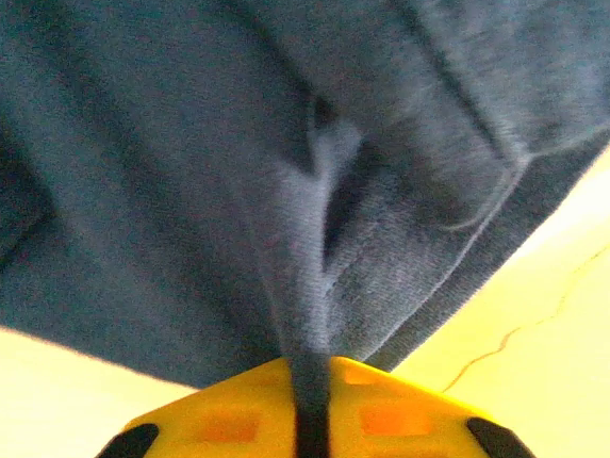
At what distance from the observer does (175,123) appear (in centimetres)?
8.6

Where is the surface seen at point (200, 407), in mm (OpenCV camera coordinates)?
(-17, 29, 69)

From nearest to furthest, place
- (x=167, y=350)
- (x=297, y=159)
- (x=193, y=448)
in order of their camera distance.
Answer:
(x=193, y=448) → (x=297, y=159) → (x=167, y=350)

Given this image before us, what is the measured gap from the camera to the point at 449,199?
0.084 meters

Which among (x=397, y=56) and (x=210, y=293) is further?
(x=210, y=293)

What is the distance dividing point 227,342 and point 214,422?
0.034m

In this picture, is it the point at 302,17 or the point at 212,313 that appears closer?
the point at 302,17

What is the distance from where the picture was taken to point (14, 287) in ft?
0.339

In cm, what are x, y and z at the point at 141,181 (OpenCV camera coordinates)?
(-3.7, -1.1, 9.4)

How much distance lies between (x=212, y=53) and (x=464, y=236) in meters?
0.065

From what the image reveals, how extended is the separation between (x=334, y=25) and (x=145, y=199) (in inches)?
2.17

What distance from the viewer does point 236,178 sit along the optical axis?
8.3 centimetres

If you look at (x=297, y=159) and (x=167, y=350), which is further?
(x=167, y=350)

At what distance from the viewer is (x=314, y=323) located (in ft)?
0.254

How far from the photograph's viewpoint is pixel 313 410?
74 mm

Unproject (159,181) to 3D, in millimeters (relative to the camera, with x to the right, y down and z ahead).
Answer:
(-32, -11, 93)

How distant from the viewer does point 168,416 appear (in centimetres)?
6.6

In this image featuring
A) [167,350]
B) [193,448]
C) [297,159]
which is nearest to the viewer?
[193,448]

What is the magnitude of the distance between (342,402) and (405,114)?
53 mm

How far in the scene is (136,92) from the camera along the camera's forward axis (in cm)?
8.6

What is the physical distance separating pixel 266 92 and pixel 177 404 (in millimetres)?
59

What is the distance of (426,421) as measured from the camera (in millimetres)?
67

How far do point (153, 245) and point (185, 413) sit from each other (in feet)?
0.139
